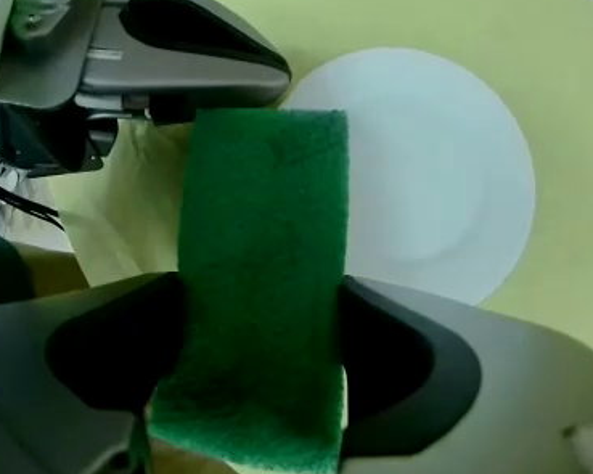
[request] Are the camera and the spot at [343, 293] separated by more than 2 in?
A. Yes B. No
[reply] A.
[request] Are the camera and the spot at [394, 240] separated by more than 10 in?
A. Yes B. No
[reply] B.
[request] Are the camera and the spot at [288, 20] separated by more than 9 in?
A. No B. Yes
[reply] A.
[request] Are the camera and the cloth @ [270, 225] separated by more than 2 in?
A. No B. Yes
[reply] B.
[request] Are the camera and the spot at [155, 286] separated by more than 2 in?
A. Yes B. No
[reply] A.
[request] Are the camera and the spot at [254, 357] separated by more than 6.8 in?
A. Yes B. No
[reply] B.
